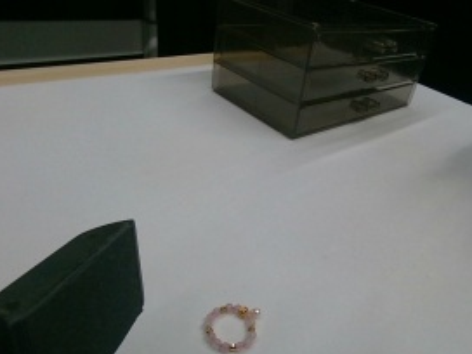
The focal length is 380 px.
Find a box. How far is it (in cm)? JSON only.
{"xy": [318, 66], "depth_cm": 33.8}
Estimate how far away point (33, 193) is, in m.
0.24
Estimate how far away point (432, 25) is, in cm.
44.2
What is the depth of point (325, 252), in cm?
25.2
